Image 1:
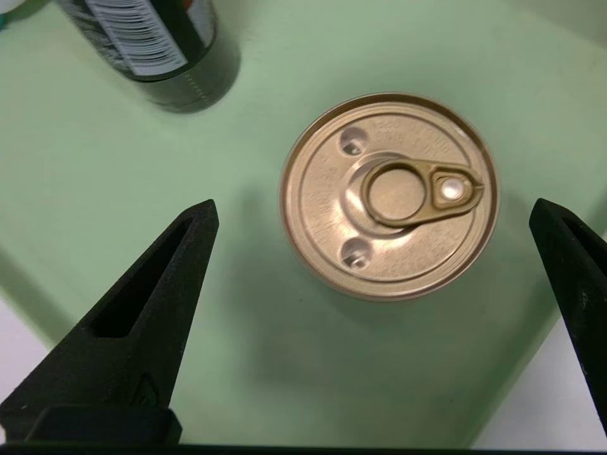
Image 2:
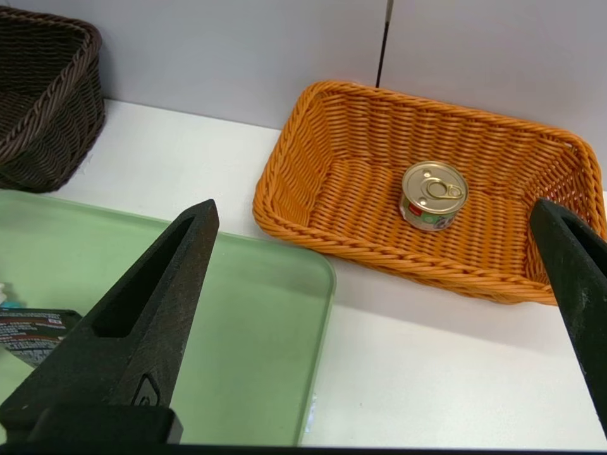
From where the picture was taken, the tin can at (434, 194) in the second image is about 41.0 cm away.
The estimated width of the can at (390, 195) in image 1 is 6.6 cm.
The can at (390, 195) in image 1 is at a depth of 12.4 cm.
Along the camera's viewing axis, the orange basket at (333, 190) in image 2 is 45.0 cm out.
